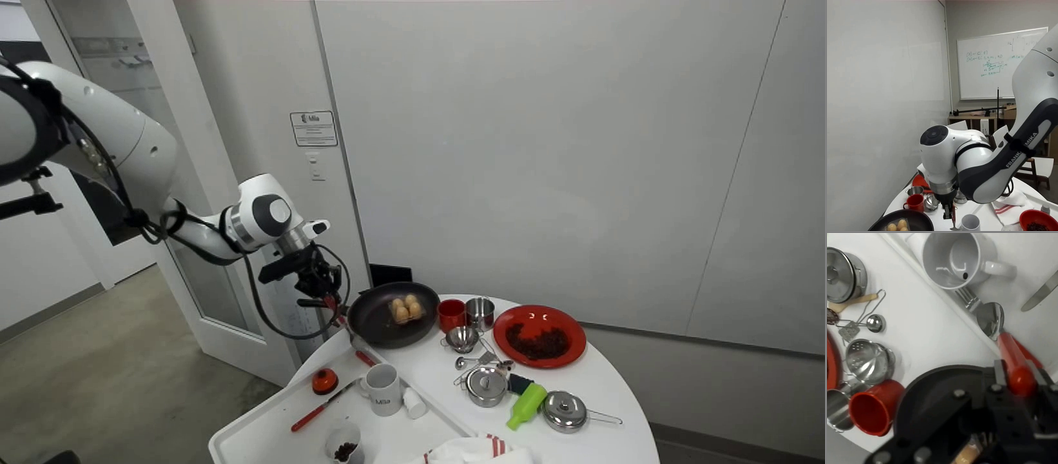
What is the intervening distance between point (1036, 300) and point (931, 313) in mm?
190

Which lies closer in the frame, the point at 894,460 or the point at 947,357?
the point at 894,460

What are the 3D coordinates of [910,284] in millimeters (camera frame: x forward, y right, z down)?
(469, -57, -117)

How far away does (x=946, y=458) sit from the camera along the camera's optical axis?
108mm

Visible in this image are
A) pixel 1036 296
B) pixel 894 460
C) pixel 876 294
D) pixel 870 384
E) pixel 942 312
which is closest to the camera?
pixel 894 460

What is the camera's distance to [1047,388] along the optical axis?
0.420ft

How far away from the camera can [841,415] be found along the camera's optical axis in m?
0.573

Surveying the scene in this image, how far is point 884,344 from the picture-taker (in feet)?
1.772

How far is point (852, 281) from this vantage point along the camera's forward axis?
47.1cm

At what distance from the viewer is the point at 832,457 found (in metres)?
0.791

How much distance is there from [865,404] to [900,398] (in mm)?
90

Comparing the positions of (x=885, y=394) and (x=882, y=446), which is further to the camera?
(x=885, y=394)

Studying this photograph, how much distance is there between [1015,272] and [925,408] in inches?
12.64

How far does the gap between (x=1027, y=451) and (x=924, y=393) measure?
0.426 metres

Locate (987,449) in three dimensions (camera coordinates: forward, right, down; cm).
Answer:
(9.2, 1.7, 3.8)

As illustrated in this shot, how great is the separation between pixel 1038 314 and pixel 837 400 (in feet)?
1.482

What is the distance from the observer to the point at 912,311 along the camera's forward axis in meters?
0.487

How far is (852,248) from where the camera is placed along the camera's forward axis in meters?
0.497

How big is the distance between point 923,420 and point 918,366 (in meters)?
0.423

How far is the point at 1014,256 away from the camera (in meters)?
0.382

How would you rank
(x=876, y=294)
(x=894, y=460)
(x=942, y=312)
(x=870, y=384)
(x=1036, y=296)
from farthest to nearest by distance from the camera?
(x=870, y=384) → (x=876, y=294) → (x=942, y=312) → (x=1036, y=296) → (x=894, y=460)

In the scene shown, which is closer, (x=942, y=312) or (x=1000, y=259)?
(x=1000, y=259)

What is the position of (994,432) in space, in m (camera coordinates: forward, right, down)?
(0.098, 0.020, 0.033)
